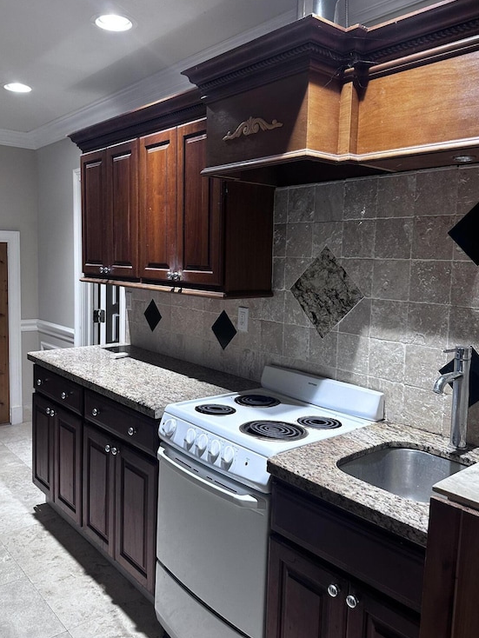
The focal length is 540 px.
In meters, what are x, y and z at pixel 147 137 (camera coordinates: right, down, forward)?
(-0.47, -0.93, 2.71)

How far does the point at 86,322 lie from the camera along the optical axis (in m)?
4.27

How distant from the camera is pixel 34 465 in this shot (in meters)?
3.28

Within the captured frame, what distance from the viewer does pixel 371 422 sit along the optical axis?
2.04 meters

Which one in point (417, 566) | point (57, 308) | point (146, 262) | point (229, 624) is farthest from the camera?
point (57, 308)

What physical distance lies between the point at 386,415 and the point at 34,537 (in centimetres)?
212

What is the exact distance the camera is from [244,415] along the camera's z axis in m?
2.08

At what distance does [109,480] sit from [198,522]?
0.74 metres

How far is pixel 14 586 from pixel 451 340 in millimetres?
2264

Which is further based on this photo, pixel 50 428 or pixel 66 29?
pixel 50 428

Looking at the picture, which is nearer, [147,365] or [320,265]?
[320,265]

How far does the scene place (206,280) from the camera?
2397 mm

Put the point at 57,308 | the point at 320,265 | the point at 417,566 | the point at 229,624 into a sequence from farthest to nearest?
the point at 57,308, the point at 320,265, the point at 229,624, the point at 417,566

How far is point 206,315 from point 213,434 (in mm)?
1099

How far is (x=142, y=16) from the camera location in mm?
2304

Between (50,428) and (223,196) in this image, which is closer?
(223,196)

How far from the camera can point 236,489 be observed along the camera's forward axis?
174cm

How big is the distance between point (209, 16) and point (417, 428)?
1.92 meters

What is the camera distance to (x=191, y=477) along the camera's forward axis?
1912 millimetres

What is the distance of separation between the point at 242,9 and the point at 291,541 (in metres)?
2.08

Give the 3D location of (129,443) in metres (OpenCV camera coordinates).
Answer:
(-0.48, 0.54, 2.34)

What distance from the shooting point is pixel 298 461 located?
160cm

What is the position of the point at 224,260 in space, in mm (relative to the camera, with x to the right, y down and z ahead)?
(-64, -254, 2309)
